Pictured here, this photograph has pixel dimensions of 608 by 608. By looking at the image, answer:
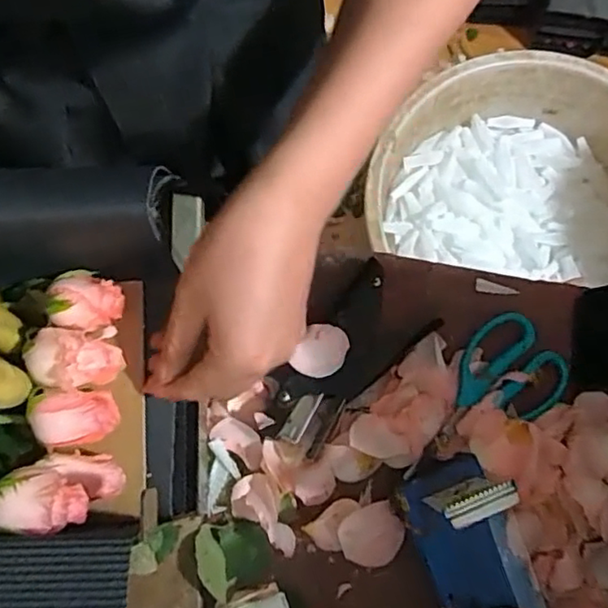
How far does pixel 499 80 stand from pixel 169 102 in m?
0.923

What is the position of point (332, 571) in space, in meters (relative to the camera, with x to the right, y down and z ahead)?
(0.021, 0.192, 0.437)

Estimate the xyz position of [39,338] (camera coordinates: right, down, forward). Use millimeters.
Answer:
(-143, 19, 329)

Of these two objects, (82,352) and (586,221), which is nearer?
(82,352)

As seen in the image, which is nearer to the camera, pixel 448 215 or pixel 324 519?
pixel 324 519

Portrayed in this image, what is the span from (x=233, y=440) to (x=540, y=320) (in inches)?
10.10

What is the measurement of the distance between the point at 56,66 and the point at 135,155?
0.211 ft

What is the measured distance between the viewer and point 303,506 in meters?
0.442

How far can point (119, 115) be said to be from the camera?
1.146 ft

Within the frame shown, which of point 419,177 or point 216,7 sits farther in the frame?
point 419,177

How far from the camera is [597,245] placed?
113.3cm

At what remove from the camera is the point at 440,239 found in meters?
1.100

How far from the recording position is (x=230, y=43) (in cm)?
37.9

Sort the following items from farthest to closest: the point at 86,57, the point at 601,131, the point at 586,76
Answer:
the point at 601,131, the point at 586,76, the point at 86,57

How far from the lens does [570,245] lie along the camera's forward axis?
1.116 metres

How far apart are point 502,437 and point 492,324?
8.6cm

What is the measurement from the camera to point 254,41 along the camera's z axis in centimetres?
39.5

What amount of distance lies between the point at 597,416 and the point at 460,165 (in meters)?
0.760

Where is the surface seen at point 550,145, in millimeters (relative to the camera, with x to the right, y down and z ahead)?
(474, -306, 1171)

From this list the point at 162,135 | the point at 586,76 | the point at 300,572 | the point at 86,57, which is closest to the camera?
the point at 86,57

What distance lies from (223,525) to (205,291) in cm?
21.2

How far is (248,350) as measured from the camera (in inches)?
11.98

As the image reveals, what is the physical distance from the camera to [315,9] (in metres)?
0.461
